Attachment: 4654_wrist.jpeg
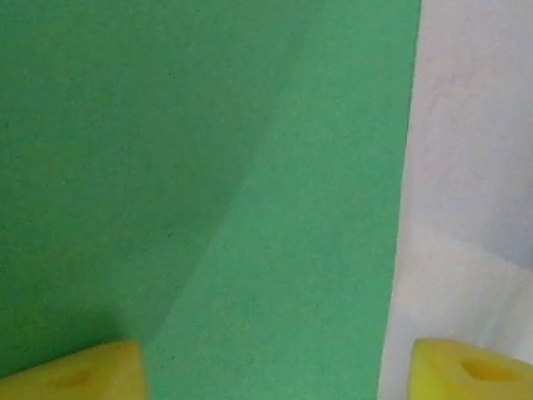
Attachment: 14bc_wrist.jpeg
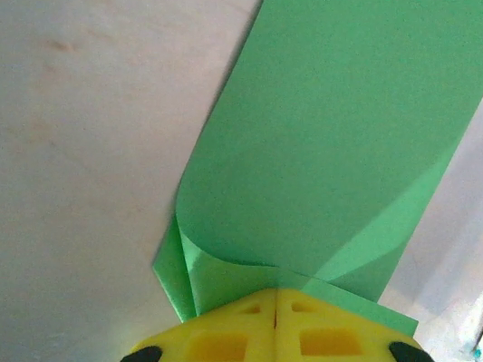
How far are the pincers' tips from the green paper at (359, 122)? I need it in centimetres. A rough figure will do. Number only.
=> 5
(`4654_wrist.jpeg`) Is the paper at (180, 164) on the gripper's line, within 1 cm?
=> nope
